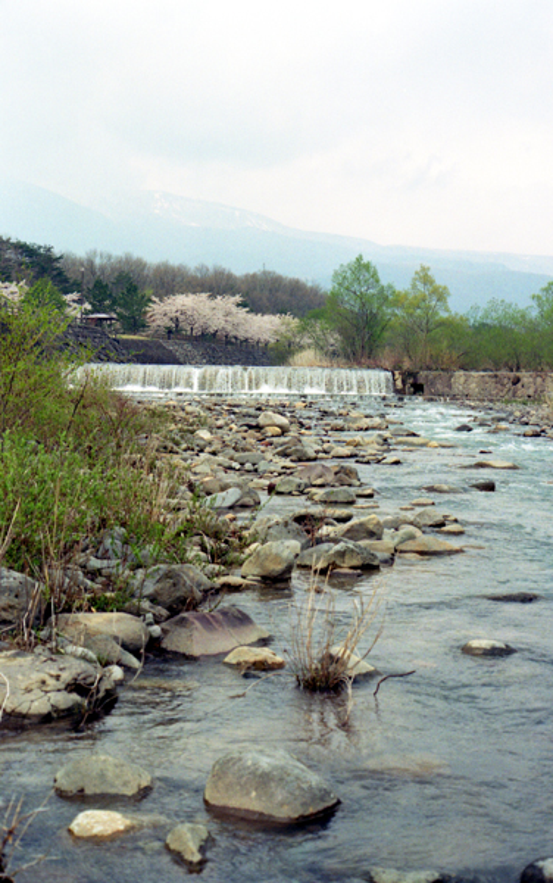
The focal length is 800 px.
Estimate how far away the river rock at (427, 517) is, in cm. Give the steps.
Opposite edges: (412, 520), (445, 519)
Physical size ≈ 34.7 cm
Size in pixels = √((445 - 412)² + (520 - 519)²) = 33 px
Depth = focal length × physical size / size in pixels = 800 × 34.7 / 33 = 841.2 cm
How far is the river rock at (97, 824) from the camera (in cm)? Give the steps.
Opposite edges: (68, 826), (135, 826)
Physical size ≈ 22.3 cm
Size in pixels = 135 - 68 = 67 px
Depth = focal length × physical size / size in pixels = 800 × 22.3 / 67 = 266.3 cm
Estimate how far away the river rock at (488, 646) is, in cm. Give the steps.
Opposite edges: (461, 647), (515, 649)
Physical size ≈ 31.7 cm
Size in pixels = √((515 - 461)² + (649 - 647)²) = 54 px
Depth = focal length × physical size / size in pixels = 800 × 31.7 / 54 = 469.6 cm
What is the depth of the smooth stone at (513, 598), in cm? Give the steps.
Opposite edges: (485, 598), (540, 598)
Physical size ≈ 39.5 cm
Size in pixels = 540 - 485 = 55 px
Depth = focal length × physical size / size in pixels = 800 × 39.5 / 55 = 574.5 cm
